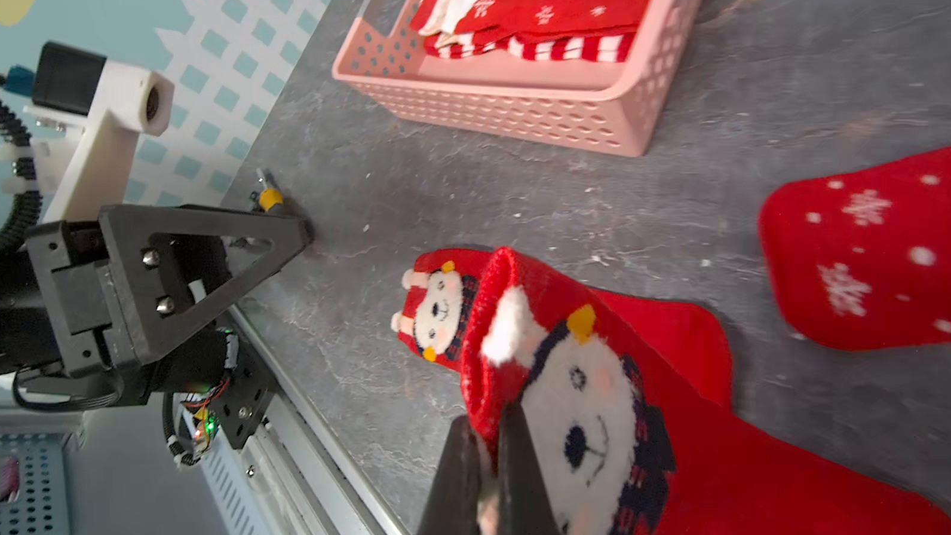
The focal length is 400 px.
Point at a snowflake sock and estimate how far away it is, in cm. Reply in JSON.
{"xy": [913, 251], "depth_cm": 18.8}
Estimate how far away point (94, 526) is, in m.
0.49
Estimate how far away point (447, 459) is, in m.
0.08
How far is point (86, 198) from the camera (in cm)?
20.1
